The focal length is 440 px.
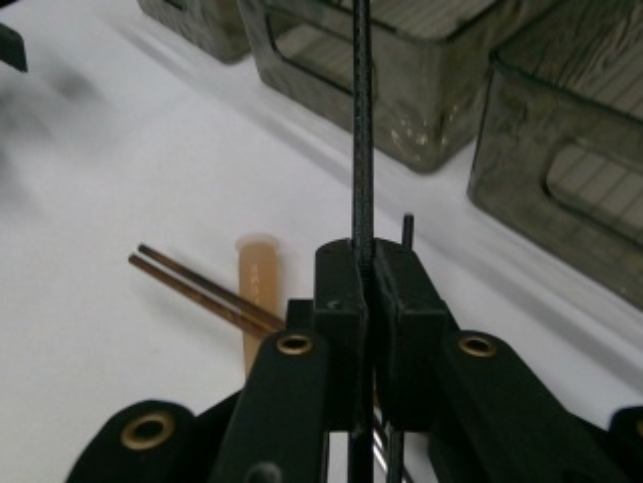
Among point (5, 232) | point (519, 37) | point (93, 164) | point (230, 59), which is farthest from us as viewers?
point (230, 59)

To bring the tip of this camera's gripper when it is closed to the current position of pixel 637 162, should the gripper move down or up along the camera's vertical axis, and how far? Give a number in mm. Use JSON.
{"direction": "up", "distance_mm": 31}

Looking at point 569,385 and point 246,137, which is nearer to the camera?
point 569,385

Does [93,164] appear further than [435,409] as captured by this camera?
Yes

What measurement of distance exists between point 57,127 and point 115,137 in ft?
0.187

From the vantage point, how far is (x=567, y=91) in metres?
0.140

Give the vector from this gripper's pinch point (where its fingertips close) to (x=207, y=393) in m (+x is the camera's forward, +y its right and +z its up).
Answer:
(0.070, -0.055, -0.057)

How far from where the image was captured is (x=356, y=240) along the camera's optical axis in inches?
3.81

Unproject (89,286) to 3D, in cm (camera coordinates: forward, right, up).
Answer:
(22.5, -12.1, -2.4)

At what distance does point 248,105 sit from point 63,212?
0.133 m

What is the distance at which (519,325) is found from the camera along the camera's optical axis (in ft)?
0.587

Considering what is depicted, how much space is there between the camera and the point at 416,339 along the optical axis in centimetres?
7.2

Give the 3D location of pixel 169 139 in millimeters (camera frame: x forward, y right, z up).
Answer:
(284, -99, 66)

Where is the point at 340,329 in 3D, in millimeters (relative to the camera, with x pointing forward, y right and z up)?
(73, 3, -15)

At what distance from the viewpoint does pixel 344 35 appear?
0.669 feet

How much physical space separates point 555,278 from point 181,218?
188 millimetres

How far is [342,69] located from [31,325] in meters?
0.238

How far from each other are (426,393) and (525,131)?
12.4 centimetres

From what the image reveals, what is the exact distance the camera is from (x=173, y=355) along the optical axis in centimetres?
19.5

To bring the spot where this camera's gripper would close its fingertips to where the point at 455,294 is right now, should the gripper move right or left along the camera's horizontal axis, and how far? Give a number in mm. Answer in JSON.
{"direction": "right", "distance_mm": 50}

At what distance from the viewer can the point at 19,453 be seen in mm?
181

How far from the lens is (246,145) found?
10.52 inches

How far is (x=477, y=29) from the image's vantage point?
6.96 inches

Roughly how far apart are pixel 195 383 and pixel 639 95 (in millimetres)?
272

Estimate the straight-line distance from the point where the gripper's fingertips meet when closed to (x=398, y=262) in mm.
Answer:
25

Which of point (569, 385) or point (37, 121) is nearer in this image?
point (569, 385)

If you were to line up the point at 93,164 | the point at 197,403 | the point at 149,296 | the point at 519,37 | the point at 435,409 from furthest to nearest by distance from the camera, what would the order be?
the point at 93,164, the point at 149,296, the point at 197,403, the point at 519,37, the point at 435,409
